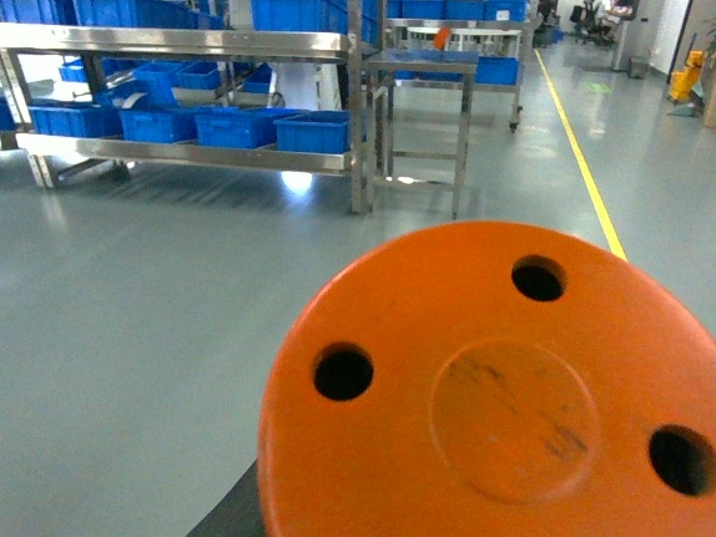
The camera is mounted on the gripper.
1. Distance from the surface at (578, 408) to the surface at (697, 492)? Roughly is fine.
2 centimeters
2. Distance from the surface at (291, 147) to the surface at (48, 132)? Roughly is fine.
139 centimeters
3. Distance from the surface at (630, 422) to the surface at (551, 419)? Roughly is fine.
1 centimeter
4. Along the viewing direction, how far away is the surface at (578, 408)? Roughly is fine.
7 centimeters
5. What's the camera depth reading for the surface at (630, 422)? Roughly is fine.
7 centimeters
6. So how far away from us is the surface at (48, 132) in this picture? Roughly is fine.
283 centimeters
7. The surface at (697, 492) is how far from the camera? Roughly is fine.
7 centimeters
